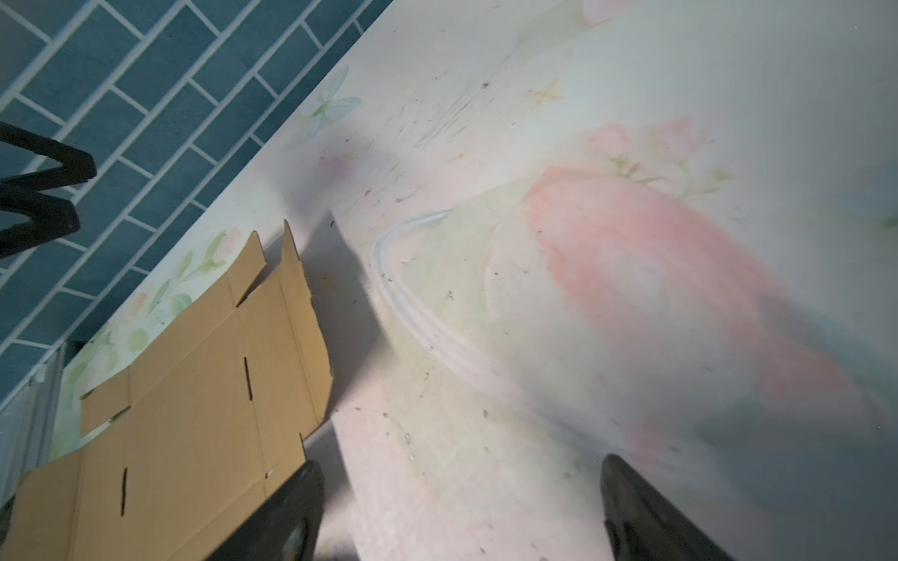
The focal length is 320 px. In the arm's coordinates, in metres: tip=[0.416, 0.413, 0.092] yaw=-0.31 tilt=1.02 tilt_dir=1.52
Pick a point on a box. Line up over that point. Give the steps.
Box: at (216, 404)
Spot straight below the gripper: (512, 475)
Gap right in the picture ≈ -0.240 m
Gap up in the picture ≈ 0.051 m
Picture right, in the arm's axes = (cos(yaw), sin(yaw)) = (cos(-0.31), sin(-0.31)) = (0.952, -0.305)
Picture up, in the arm's axes = (-sin(yaw), cos(yaw)) = (0.305, 0.952)
Move = gap right · picture right + gap up · picture up = -0.240 · (0.952, -0.305) + 0.051 · (0.305, 0.952) = (-0.213, 0.122) m
Target = tip + move = (0.416, 0.413) + (-0.213, 0.122) = (0.203, 0.535) m
Length of the move = √((-0.213)² + 0.122²) = 0.245 m
Lined up before moving (within 0.02 m)? 0.245 ≥ 0.02, so no
